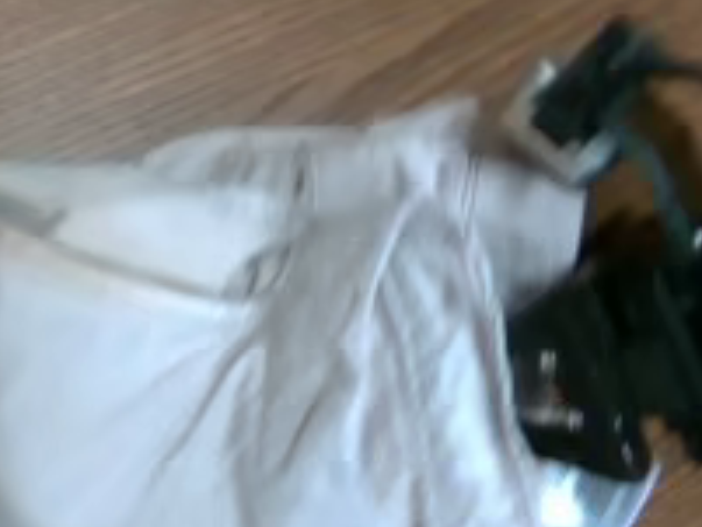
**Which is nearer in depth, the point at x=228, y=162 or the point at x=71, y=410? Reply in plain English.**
The point at x=71, y=410 is closer.

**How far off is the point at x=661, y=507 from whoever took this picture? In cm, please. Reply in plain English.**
48.6 centimeters, roughly.

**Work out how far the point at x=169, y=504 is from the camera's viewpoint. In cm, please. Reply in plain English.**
35.1 centimeters or so.

